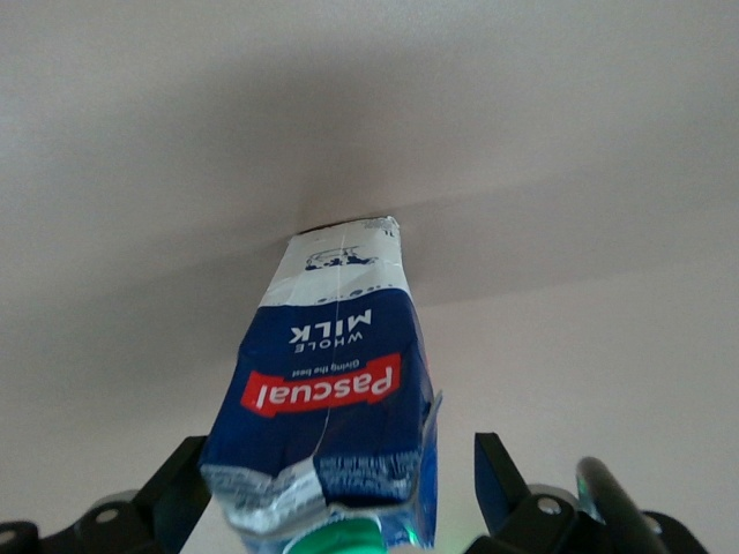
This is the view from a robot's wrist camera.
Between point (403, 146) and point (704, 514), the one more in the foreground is point (403, 146).
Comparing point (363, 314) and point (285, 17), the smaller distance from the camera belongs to point (363, 314).
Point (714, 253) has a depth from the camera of 0.313 m.
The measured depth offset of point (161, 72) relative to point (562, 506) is 0.154 m.
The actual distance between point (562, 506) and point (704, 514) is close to 0.508 m.
